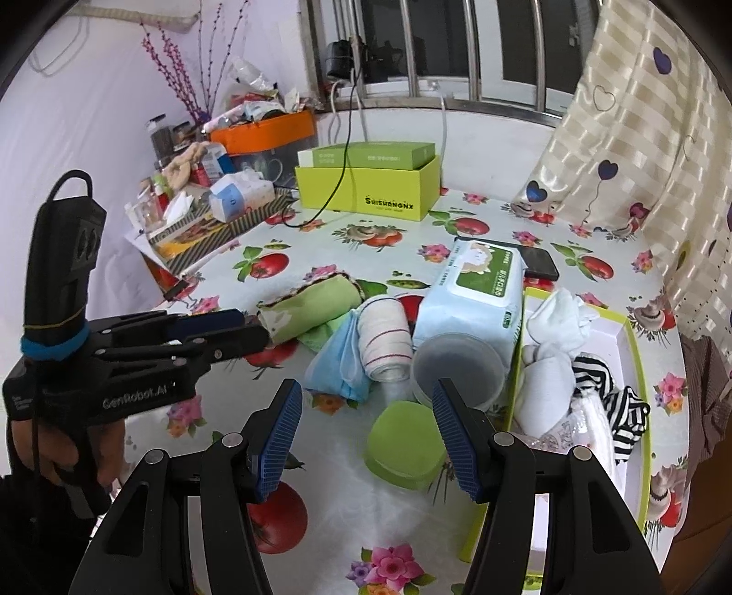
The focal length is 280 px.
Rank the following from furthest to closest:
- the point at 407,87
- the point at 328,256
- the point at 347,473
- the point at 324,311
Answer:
the point at 407,87 → the point at 328,256 → the point at 324,311 → the point at 347,473

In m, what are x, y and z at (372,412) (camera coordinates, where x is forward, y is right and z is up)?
(0.236, 0.007, -0.089)

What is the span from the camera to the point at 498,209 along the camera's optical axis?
0.514 m

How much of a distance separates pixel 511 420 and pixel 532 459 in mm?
137

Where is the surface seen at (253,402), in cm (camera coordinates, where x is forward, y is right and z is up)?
(25.0, -10.9, -9.0)

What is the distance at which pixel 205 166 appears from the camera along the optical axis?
657mm

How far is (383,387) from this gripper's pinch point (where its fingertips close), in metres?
0.130

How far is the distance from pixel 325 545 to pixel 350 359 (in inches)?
6.24

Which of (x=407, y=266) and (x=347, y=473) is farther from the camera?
(x=407, y=266)

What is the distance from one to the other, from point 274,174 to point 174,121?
64.5 centimetres

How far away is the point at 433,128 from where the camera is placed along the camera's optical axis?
1.676 feet

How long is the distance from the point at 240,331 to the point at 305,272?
0.250 metres

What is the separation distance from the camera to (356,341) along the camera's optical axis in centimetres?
25.4

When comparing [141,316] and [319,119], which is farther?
[319,119]

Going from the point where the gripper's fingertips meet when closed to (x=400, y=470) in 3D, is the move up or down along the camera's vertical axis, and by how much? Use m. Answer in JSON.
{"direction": "down", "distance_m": 0.056}

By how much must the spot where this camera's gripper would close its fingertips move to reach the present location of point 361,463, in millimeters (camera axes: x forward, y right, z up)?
(74, -4, -85)

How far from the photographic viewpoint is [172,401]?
0.329 feet

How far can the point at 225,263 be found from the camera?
1.464 ft

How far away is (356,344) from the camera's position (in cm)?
25.1

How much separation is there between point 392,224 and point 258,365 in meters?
0.331

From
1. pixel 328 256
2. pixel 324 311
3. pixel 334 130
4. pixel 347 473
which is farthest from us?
pixel 334 130

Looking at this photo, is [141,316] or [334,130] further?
[334,130]

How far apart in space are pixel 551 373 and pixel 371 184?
424 millimetres

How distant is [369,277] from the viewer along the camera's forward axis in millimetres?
374

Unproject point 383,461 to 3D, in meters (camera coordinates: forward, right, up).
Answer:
(0.151, 0.011, -0.089)

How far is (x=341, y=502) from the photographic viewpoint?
18.0 cm

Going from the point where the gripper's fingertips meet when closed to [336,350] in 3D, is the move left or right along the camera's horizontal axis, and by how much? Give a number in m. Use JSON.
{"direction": "left", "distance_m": 0.027}
